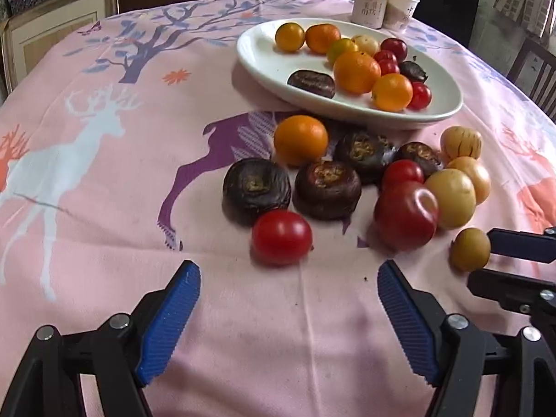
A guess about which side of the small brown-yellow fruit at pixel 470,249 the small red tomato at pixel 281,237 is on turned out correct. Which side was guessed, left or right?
Left
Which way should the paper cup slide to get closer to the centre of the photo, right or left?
Left
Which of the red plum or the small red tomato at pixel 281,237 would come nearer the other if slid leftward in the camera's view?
The red plum
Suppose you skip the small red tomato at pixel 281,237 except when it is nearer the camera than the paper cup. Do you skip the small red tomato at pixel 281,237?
No
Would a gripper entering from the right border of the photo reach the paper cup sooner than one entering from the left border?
Yes
